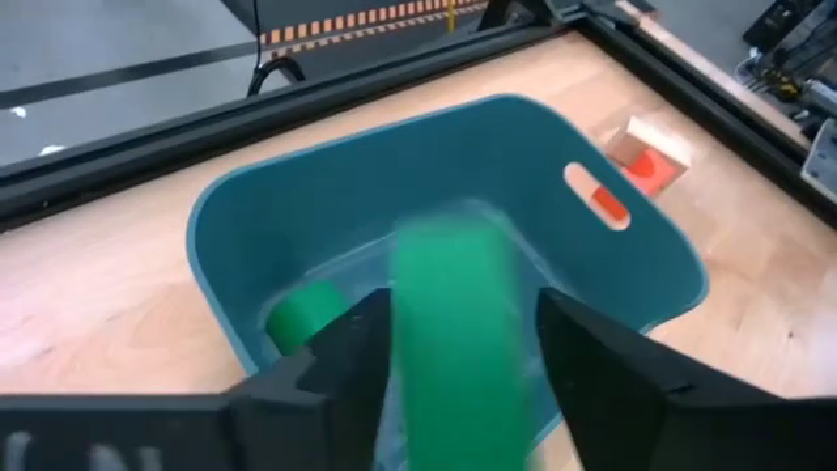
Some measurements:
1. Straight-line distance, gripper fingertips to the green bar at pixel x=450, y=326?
0.6 centimeters in a straight line.
